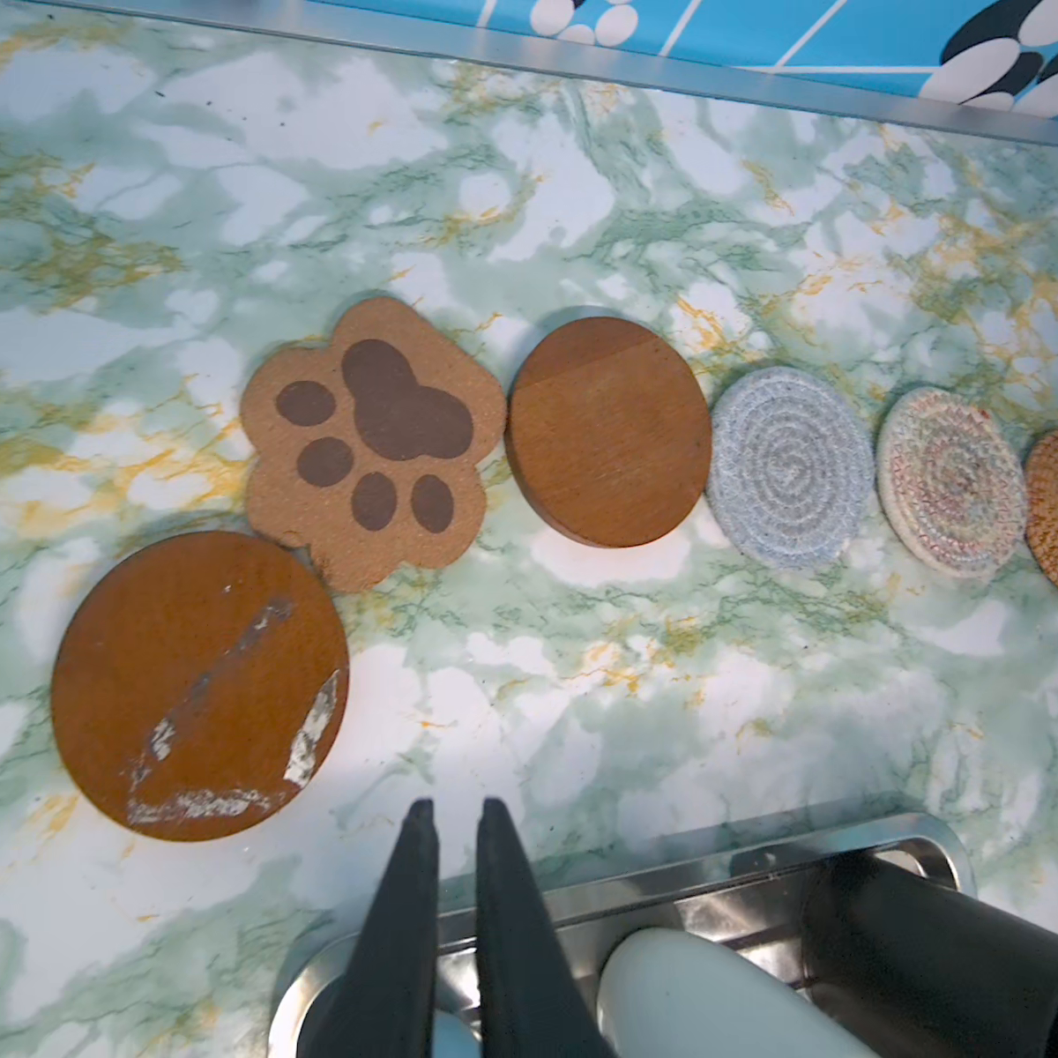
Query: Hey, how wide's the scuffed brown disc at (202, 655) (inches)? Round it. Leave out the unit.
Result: 4
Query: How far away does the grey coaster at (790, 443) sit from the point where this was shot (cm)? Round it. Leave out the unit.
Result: 32
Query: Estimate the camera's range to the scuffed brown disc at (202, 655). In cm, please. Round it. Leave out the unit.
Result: 24
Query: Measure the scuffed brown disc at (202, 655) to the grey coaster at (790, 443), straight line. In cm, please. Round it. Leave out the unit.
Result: 31
